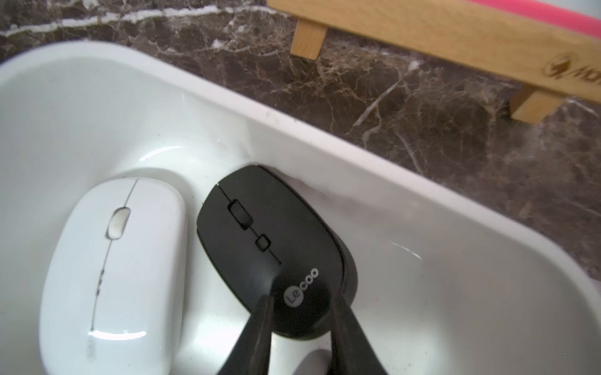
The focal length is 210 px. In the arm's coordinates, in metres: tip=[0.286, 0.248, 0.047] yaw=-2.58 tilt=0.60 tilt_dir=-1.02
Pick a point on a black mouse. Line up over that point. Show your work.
Black mouse: pixel (274, 250)
Where the gripper would land: (299, 308)
Gap right in the picture ≈ -0.013 m
Gap up in the picture ≈ 0.022 m
Picture right, in the arm's axes = (cos(yaw), sin(yaw)) = (cos(-2.58), sin(-2.58)) = (-0.846, -0.533)
Picture up, in the arm's axes = (-sin(yaw), cos(yaw)) = (0.533, -0.846)
Move = gap right × picture right + gap up × picture up = -0.013 × (-0.846, -0.533) + 0.022 × (0.533, -0.846) = (0.023, -0.012) m
New position = tip + move = (0.286, 0.248) + (0.023, -0.012) = (0.309, 0.236) m
Length of the move = √(0.023² + (-0.012)²) = 0.026 m
Already lined up (within 0.02 m)? 0.026 ≥ 0.02, so no
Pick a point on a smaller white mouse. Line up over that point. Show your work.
Smaller white mouse: pixel (113, 285)
Where the gripper would land: (299, 308)
Gap right in the picture ≈ -0.088 m
Gap up in the picture ≈ 0.007 m
Picture right, in the arm's axes = (cos(yaw), sin(yaw)) = (cos(-2.58), sin(-2.58)) = (-0.846, -0.533)
Picture up, in the arm's axes = (-sin(yaw), cos(yaw)) = (0.533, -0.846)
Move = gap right × picture right + gap up × picture up = -0.088 × (-0.846, -0.533) + 0.007 × (0.533, -0.846) = (0.078, 0.041) m
New position = tip + move = (0.286, 0.248) + (0.078, 0.041) = (0.364, 0.289) m
Length of the move = √(0.078² + 0.041²) = 0.088 m
Already lined up (within 0.02 m)? 0.088 ≥ 0.02, so no
